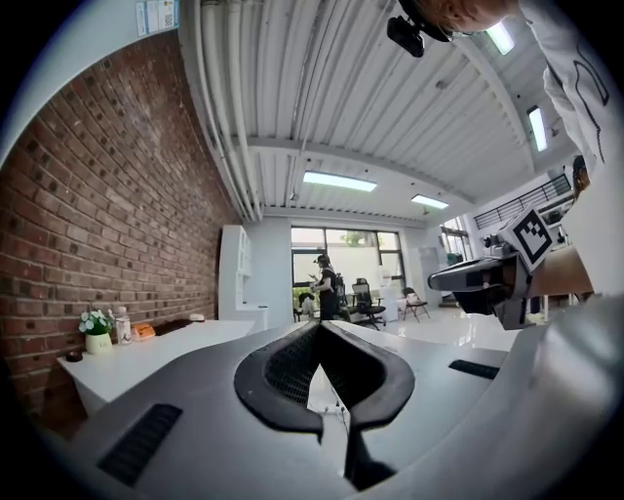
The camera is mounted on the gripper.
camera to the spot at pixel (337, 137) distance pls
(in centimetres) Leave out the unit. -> 173.1
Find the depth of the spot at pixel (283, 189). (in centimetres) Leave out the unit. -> 288.0
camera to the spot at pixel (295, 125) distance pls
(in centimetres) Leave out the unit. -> 153.4
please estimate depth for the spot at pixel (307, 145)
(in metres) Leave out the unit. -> 1.774
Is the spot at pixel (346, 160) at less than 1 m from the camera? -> No
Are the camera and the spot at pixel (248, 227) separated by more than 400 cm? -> No
